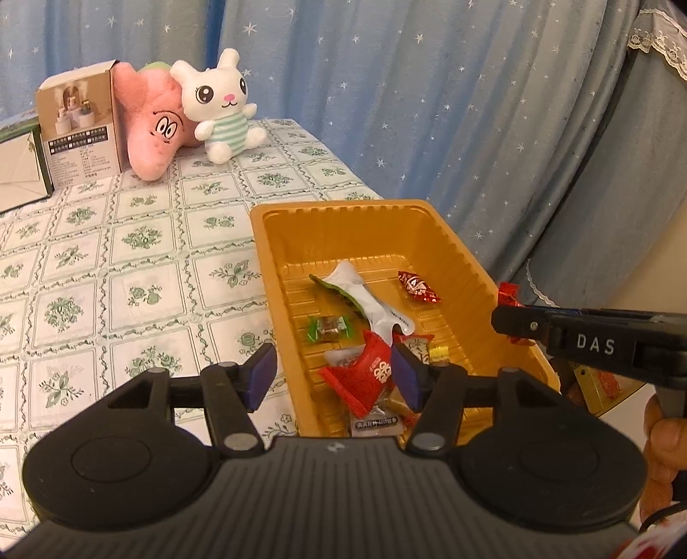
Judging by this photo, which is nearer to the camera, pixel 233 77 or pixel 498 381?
pixel 498 381

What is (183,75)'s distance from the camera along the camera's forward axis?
1.273ft

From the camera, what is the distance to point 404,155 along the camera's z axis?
2.781ft

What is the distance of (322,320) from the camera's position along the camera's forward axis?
0.949 ft

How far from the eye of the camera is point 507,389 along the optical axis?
7.7 cm

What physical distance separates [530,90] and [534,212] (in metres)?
0.473

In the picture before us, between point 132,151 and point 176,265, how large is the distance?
23.6 centimetres

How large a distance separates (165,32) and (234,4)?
0.485 feet

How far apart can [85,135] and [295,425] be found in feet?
1.642

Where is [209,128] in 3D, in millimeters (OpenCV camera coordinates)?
(-193, -221, 436)

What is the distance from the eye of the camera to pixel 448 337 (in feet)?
1.042

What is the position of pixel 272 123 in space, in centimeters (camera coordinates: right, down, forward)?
(-13.7, -32.7, 65.0)

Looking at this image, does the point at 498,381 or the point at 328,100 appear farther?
the point at 328,100

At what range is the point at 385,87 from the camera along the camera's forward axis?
0.720 meters

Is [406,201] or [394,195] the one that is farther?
[394,195]

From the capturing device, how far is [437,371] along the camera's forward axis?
96mm

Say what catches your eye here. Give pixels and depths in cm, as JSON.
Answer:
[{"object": "floral tablecloth", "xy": [129, 241], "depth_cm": 32.8}, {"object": "white bunny plush", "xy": [223, 103], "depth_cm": 42.5}]

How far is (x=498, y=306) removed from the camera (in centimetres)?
19.0
